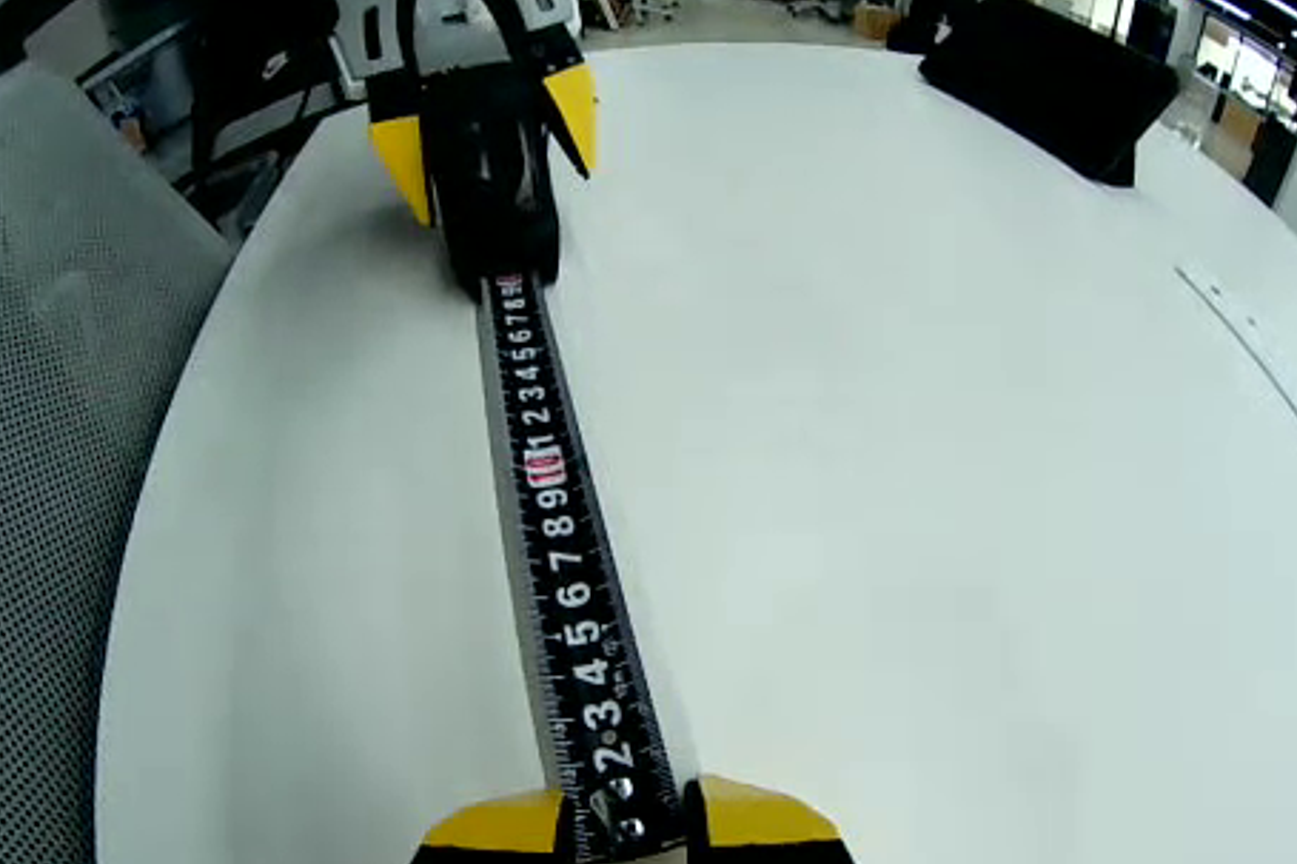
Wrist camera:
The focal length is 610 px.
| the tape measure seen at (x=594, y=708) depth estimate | 0.127 m |
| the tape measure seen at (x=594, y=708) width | 0.026 m |
